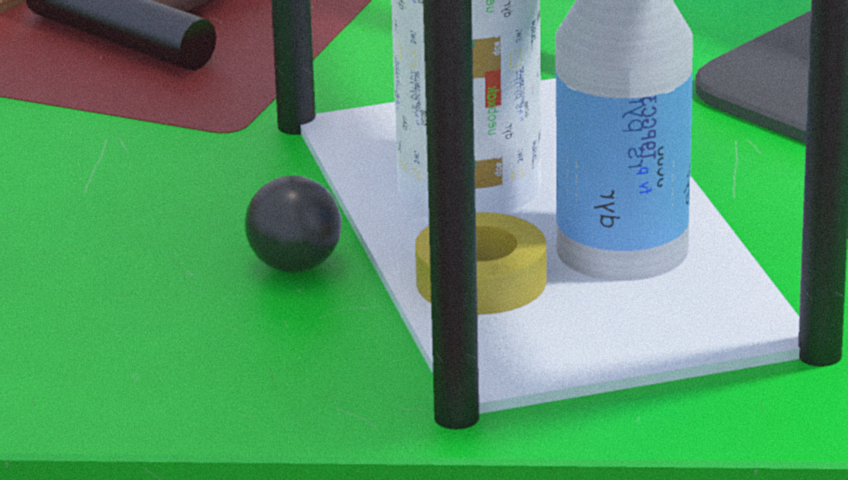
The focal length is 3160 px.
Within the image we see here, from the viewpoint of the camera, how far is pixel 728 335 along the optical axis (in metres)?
1.330

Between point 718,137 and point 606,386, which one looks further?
point 718,137

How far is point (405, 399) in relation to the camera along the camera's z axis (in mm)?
1301

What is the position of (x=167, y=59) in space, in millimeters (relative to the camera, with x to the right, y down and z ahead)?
(-128, -90, 1572)

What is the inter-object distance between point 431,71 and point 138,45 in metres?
0.405

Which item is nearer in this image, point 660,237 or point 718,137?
point 660,237

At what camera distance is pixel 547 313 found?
1.349 meters

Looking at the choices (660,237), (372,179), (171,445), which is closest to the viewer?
(171,445)

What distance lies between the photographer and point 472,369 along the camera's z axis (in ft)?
4.164

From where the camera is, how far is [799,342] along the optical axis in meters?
1.318

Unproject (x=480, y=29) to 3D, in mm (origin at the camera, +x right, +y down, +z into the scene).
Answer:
(25, -92, 1380)

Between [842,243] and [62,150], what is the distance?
407mm

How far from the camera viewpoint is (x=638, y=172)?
4.417 feet

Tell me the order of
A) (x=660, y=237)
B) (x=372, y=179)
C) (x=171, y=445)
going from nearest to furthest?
1. (x=171, y=445)
2. (x=660, y=237)
3. (x=372, y=179)

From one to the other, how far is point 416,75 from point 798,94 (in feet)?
0.709

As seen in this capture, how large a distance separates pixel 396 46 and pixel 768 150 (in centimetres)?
19.6

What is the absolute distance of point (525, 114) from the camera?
141.3 centimetres

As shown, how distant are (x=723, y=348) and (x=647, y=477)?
0.286 feet

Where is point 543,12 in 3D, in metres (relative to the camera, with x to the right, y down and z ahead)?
(0.062, -0.117, 1.627)

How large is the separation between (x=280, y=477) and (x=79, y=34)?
418 millimetres

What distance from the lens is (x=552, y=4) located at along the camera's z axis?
5.366ft

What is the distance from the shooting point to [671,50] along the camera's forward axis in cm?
132.8
